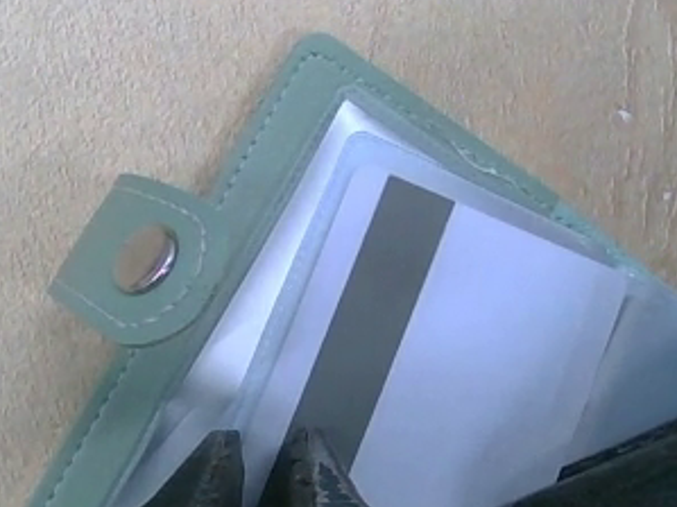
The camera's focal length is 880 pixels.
Query: What's the depth to the point at column 406, row 177? Roughly is fine. Say it as you would aloud.
Result: Sixteen centimetres.
Query: Between the point at column 322, row 349 and the point at column 596, row 16, what's closest to the camera?
Result: The point at column 322, row 349.
Query: depth from camera for the point at column 50, row 136
Roughly is fine. Say it as you would aloud.
Result: Fifteen centimetres.
